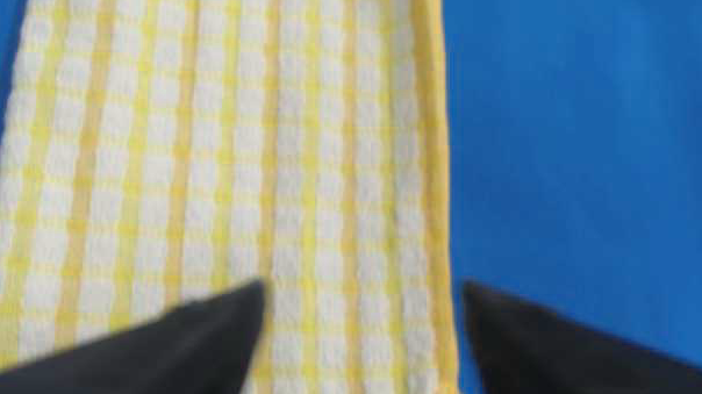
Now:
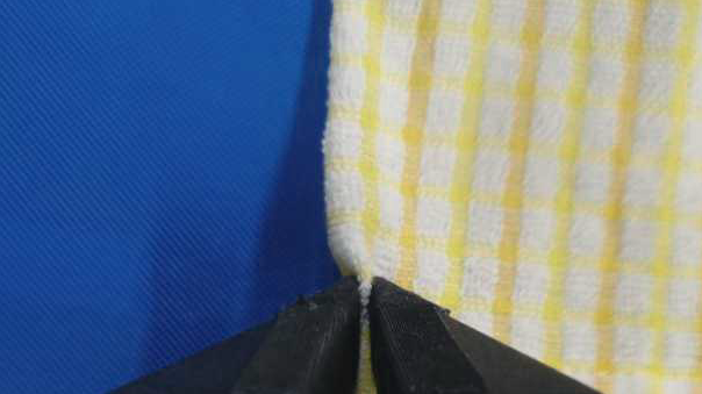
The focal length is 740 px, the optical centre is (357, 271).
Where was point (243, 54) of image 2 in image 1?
out of view
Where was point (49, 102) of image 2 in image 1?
out of view
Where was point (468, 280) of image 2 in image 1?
hidden
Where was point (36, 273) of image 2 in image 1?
out of view
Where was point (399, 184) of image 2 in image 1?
[61, 264]
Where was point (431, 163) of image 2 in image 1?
[93, 247]
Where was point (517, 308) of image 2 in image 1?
hidden
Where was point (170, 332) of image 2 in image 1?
out of view
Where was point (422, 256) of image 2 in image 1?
[84, 324]
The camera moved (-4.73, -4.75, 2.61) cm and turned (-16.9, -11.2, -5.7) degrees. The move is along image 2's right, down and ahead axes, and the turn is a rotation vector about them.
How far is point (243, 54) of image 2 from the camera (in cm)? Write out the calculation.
Match in image 1: out of view, so can't triangulate
Depth by eye ≈ 17.8 cm
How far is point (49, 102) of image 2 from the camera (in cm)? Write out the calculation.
Match in image 1: out of view, so can't triangulate
Depth by eye ≈ 17.4 cm
